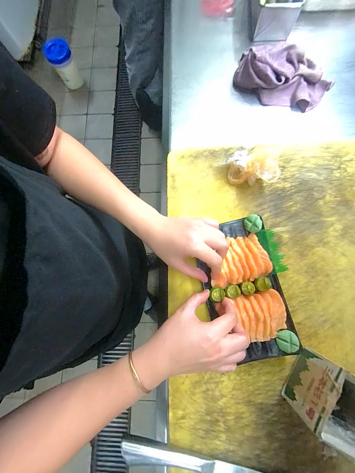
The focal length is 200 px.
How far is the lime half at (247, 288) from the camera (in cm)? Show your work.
Edge pixels: (240, 288), (255, 288)
True size ≈ 2.5 cm
Apparent size = 255 − 240 = 15 px
Depth = focal length × true size ÷ apparent size = 200 × 2.5 ÷ 15 = 33.3 cm
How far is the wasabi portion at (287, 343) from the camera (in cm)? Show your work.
Edge pixels: (287, 329), (287, 354)
True size ≈ 3.6 cm
Apparent size = 354 − 329 = 25 px
Depth = focal length × true size ÷ apparent size = 200 × 3.6 ÷ 25 = 28.8 cm
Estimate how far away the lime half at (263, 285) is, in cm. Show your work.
Edge pixels: (254, 284), (271, 284)
True size ≈ 2.6 cm
Apparent size = 271 − 254 = 17 px
Depth = focal length × true size ÷ apparent size = 200 × 2.6 ÷ 17 = 30.6 cm
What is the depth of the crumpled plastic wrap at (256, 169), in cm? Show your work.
Edge pixels: (227, 170), (280, 170)
True size ≈ 9.4 cm
Apparent size = 280 − 227 = 53 px
Depth = focal length × true size ÷ apparent size = 200 × 9.4 ÷ 53 = 35.5 cm
